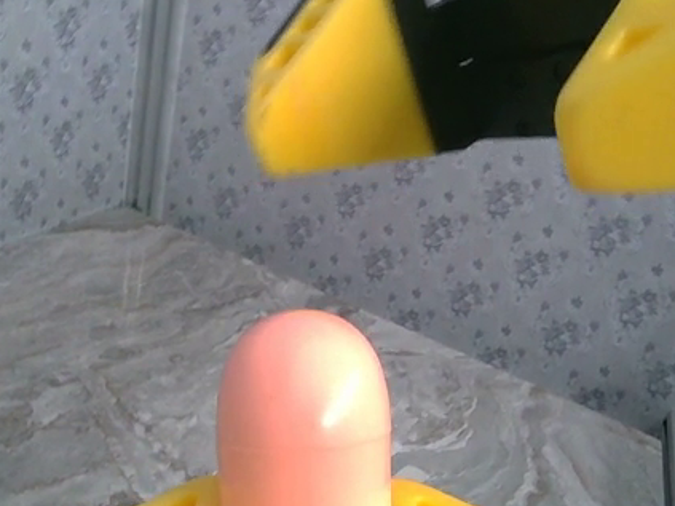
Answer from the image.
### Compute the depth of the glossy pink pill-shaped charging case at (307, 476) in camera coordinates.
Approx. 2.7 inches

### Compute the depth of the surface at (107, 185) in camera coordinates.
Approx. 33.7 inches

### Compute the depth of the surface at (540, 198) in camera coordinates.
Approx. 28.1 inches

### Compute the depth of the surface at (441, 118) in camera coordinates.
Approx. 7.4 inches

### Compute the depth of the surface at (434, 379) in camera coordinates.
Approx. 25.8 inches

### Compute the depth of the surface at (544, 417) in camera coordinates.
Approx. 25.2 inches

